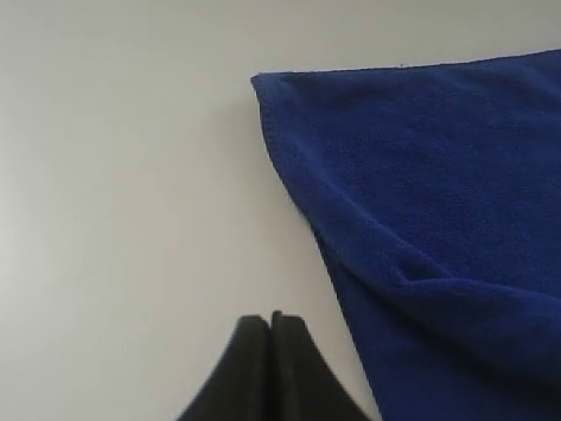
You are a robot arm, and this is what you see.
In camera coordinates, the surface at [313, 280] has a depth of 30 centimeters.
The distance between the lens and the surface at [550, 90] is 39 centimeters.
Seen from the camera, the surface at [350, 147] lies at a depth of 34 centimeters.
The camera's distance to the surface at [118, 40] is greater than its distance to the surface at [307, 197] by 8 centimeters.
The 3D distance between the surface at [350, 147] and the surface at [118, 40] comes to 18 centimeters.
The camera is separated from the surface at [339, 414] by 8 centimeters.
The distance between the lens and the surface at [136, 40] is 40 centimeters.
